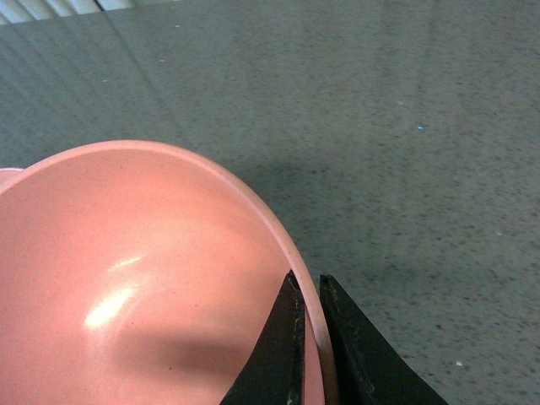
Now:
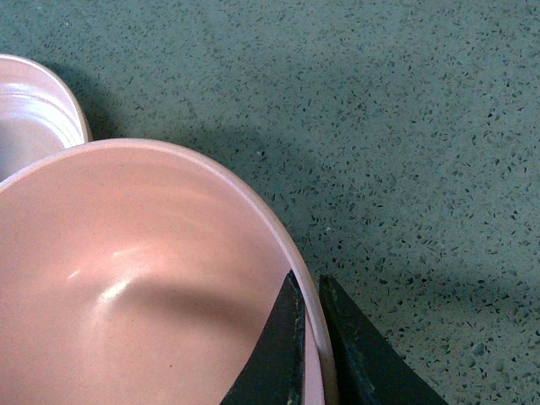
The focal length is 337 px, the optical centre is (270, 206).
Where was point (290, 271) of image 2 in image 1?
on the gripper
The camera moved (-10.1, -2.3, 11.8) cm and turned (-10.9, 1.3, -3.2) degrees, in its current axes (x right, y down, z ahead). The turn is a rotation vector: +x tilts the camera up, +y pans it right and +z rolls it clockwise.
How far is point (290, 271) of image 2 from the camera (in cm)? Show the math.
Same point in image 1: it moves with the camera, so can't triangulate
Estimated depth ≈ 8.6 cm
